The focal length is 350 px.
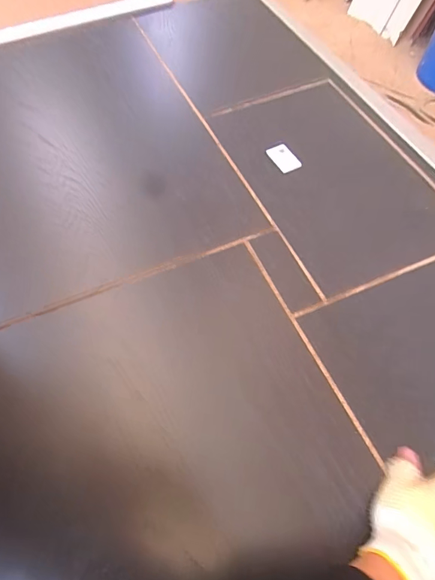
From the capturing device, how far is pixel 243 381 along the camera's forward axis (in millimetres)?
485

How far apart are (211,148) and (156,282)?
302 millimetres

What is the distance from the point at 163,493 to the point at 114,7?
3.542 feet

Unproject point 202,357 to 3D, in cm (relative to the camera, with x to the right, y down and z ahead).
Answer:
(-2.5, 9.6, 49.9)

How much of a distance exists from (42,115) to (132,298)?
0.495 metres

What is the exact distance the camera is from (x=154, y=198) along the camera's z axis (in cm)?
59.6

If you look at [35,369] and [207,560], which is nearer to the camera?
[207,560]

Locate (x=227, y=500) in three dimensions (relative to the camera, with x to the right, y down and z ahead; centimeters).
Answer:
(0.9, 25.4, 42.0)

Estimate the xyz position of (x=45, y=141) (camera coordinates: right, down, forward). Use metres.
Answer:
(-0.337, -0.288, 0.654)

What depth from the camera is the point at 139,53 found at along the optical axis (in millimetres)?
851

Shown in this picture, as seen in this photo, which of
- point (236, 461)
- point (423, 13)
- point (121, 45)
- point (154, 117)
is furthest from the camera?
point (423, 13)

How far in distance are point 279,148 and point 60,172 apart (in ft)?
1.350

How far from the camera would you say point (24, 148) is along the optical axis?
2.098 feet

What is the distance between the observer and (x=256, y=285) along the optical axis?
55.6cm

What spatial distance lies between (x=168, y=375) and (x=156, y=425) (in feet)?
0.225

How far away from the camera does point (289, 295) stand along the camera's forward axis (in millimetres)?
559

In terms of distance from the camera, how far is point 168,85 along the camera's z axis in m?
0.794

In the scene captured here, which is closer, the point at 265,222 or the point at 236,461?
the point at 236,461

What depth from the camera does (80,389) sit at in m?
0.468

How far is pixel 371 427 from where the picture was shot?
1.539 ft

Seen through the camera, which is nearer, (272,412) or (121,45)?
(272,412)

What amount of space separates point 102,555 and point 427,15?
2681 millimetres

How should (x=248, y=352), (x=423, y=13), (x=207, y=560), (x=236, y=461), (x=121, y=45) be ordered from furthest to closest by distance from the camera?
(x=423, y=13) → (x=121, y=45) → (x=248, y=352) → (x=236, y=461) → (x=207, y=560)
